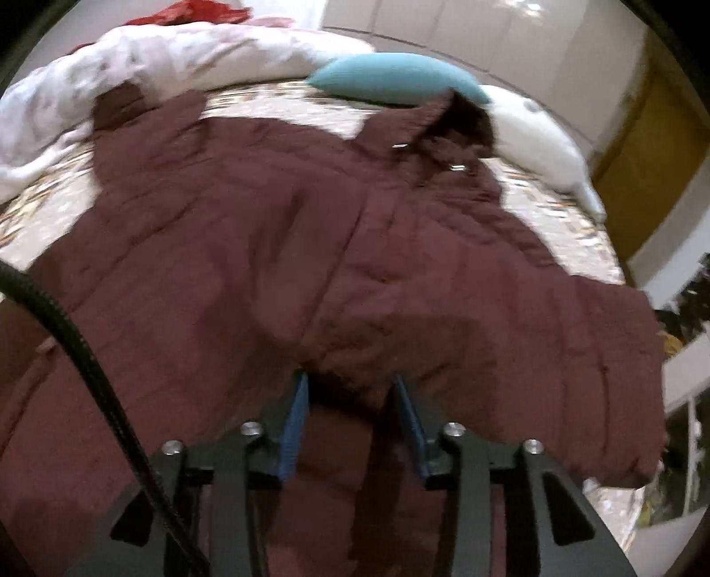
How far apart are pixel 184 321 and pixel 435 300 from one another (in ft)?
0.443

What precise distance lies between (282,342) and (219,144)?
191mm

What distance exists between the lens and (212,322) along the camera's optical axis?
123 mm

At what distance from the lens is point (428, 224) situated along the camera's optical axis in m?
0.186

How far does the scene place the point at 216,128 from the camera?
0.192 m

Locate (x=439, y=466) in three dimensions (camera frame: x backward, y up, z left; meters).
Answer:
(-0.067, -0.048, -0.026)

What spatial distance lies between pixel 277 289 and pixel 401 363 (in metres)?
0.074

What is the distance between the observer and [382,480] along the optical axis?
0.096 meters

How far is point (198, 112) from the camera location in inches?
7.18

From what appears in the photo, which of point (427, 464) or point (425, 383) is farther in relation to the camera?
point (425, 383)

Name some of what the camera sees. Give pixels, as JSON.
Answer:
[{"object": "folded-in sleeve", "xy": [510, 355]}]

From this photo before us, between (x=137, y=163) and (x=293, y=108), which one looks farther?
(x=293, y=108)

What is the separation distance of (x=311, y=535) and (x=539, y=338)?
0.559 ft

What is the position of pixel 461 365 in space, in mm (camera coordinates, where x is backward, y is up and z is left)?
(-128, -31, -56)

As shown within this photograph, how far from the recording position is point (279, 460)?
0.220 ft

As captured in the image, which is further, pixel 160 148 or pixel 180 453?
pixel 160 148

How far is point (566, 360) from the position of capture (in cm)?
14.2

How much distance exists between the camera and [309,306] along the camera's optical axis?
13.8cm
